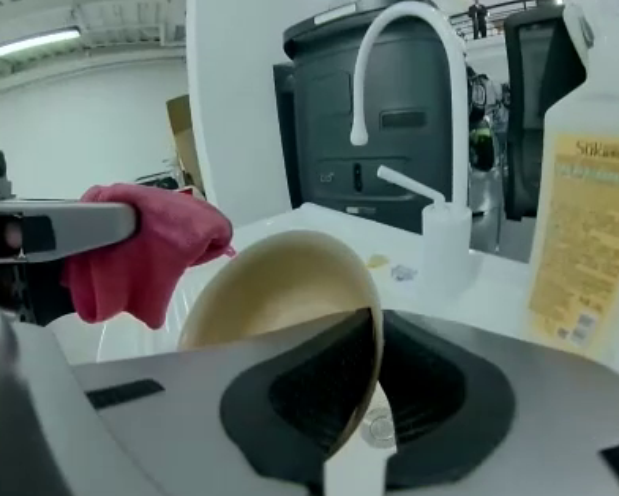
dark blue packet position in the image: not in frame
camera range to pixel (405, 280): 0.328 metres
